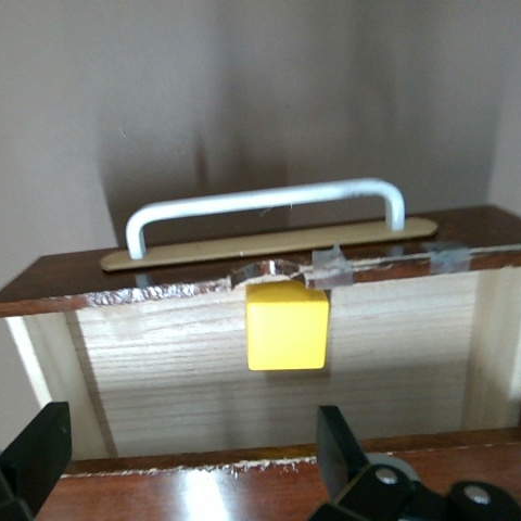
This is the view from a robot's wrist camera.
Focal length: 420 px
- Relative to the gripper, how far over to the left or right is the drawer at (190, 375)? Roughly is fine.
- left: 15 mm
- Left of the end effector or right of it, where's the yellow block?
a) left b) right
- b
- how far till the fingertips are even with the yellow block
a) 95 mm b) 61 mm
- a
